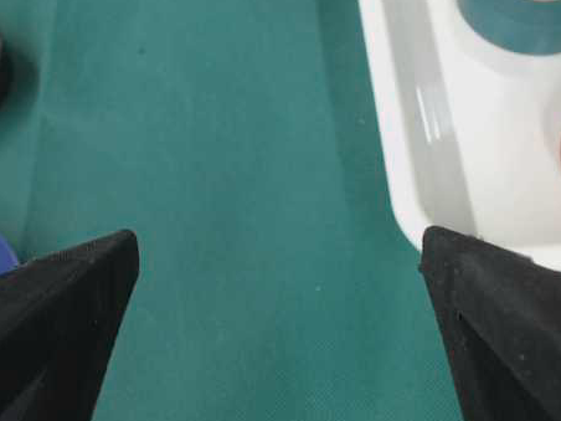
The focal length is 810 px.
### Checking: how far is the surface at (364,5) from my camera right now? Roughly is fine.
Around 34 cm.

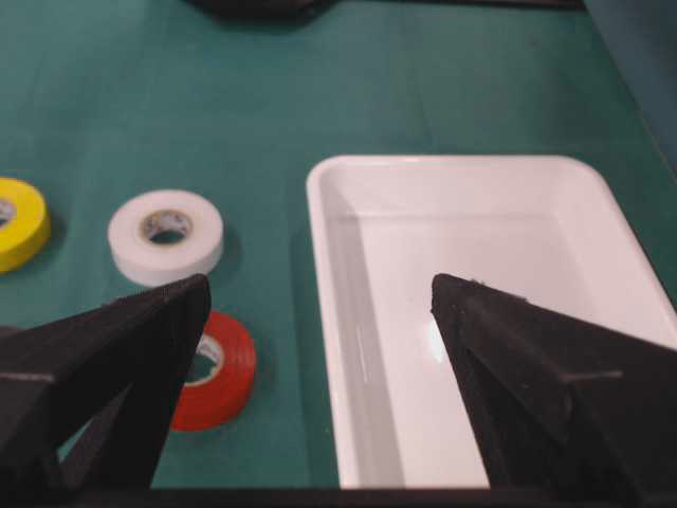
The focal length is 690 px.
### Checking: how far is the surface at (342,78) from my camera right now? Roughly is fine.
Around 63 cm.

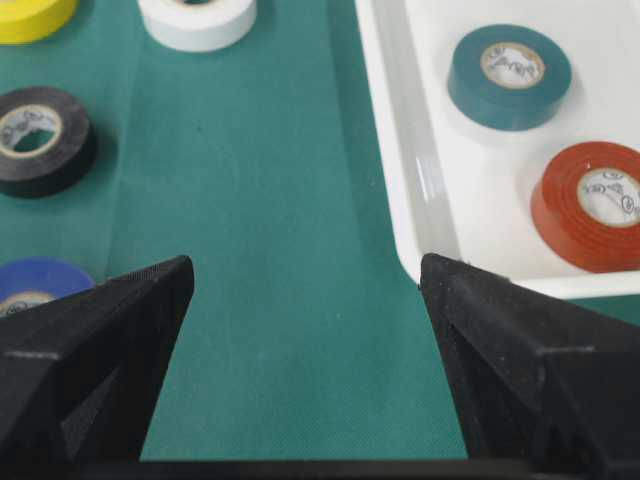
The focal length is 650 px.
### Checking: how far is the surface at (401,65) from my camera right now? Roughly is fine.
Around 41 cm.

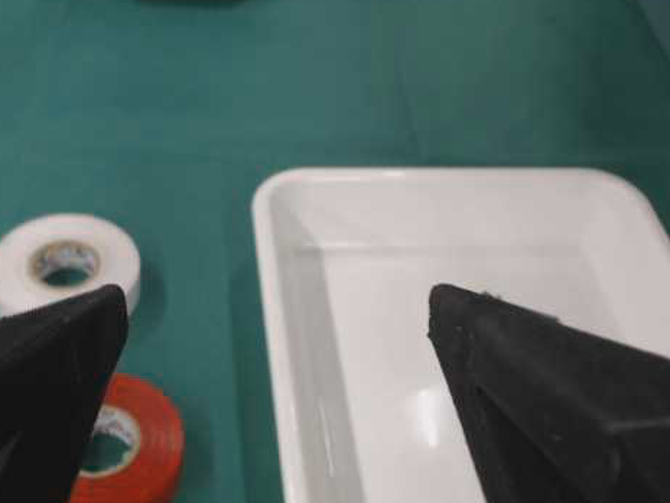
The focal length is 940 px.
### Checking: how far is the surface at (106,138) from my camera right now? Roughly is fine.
Around 57 cm.

